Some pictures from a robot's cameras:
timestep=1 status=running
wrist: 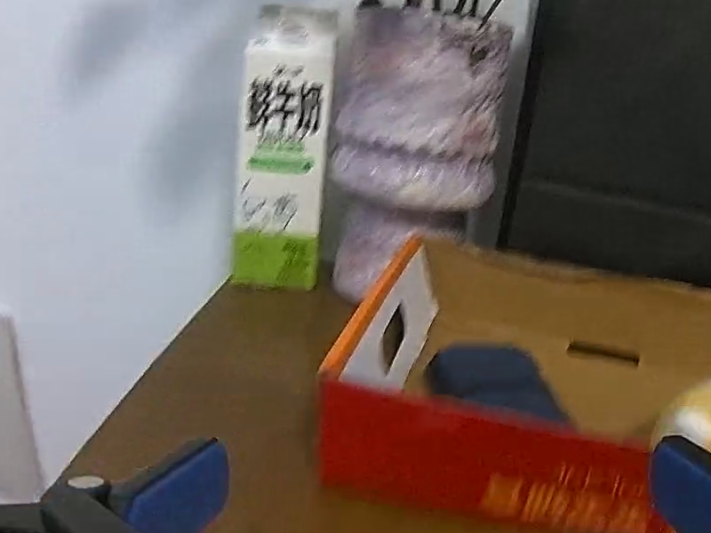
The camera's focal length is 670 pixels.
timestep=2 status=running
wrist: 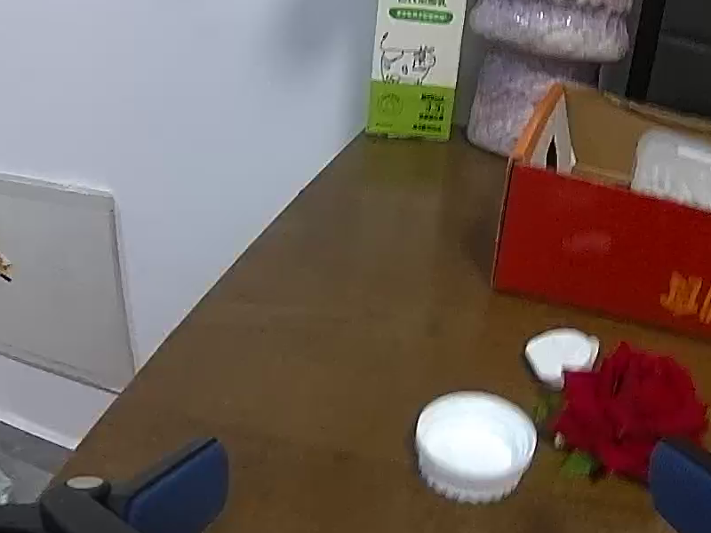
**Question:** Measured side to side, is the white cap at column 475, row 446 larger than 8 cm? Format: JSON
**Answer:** {"estimate": false}

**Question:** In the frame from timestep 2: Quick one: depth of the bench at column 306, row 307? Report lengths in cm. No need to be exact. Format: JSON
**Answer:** {"estimate_cm": 31}

